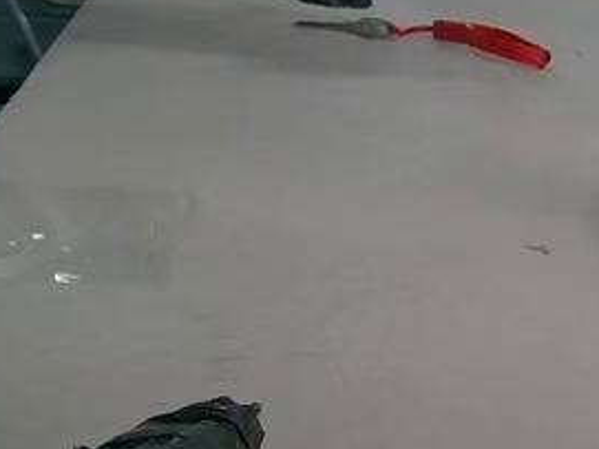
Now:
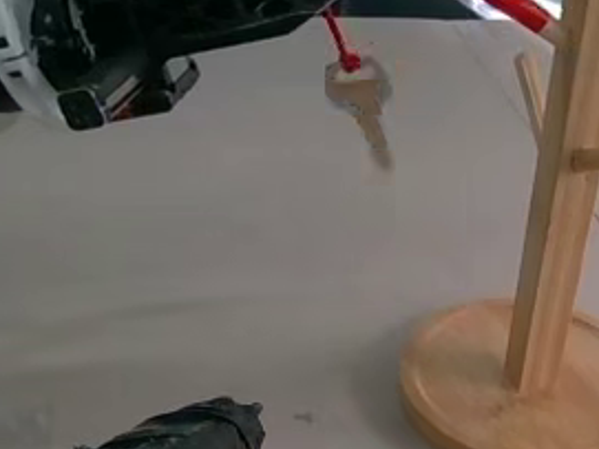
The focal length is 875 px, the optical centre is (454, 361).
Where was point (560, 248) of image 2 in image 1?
out of view
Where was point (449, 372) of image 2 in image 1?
out of view
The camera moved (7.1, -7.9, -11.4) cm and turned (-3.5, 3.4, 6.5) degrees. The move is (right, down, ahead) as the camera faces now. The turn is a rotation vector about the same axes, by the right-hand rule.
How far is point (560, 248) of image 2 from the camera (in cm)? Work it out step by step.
Match in image 1: out of view, so can't triangulate
Depth ≈ 35.7 cm
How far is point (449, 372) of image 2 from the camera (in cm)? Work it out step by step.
Match in image 1: out of view, so can't triangulate
Depth ≈ 40.5 cm
